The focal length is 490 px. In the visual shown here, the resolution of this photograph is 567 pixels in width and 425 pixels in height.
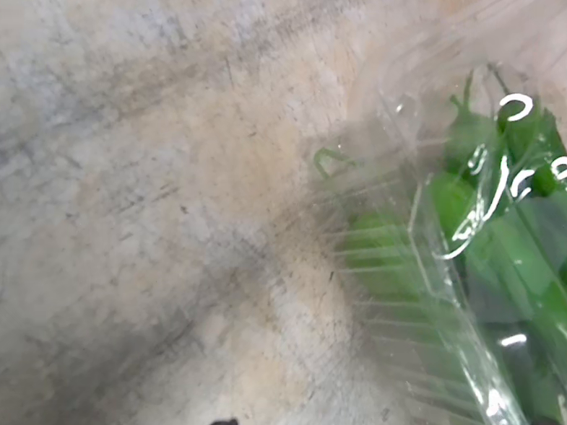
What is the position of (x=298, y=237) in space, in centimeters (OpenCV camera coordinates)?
(0.6, 0.7, 15.5)

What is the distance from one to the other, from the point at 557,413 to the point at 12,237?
14.5 cm

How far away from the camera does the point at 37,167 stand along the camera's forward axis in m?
0.12

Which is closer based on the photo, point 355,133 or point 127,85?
point 127,85

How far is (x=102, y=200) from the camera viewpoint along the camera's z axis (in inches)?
5.05

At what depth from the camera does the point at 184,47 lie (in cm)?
14.3

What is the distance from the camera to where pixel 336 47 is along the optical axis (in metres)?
0.17

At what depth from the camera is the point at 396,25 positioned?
0.627 ft

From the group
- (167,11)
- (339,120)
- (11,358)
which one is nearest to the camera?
(11,358)

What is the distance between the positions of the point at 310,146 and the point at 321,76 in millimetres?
25

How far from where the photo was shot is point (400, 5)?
0.19m

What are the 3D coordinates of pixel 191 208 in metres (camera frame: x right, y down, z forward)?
(-0.023, -0.002, 0.139)

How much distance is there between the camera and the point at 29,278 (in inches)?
4.70

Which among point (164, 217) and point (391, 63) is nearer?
point (164, 217)

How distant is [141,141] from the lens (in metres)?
0.13

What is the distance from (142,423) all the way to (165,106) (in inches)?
2.89

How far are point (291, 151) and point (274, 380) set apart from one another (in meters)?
0.06

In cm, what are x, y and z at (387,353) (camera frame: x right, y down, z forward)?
(3.7, 4.5, 16.6)

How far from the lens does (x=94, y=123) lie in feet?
0.42

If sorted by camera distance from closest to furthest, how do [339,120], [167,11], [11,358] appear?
1. [11,358]
2. [167,11]
3. [339,120]

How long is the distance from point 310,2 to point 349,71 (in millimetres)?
26

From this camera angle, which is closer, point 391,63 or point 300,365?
point 300,365
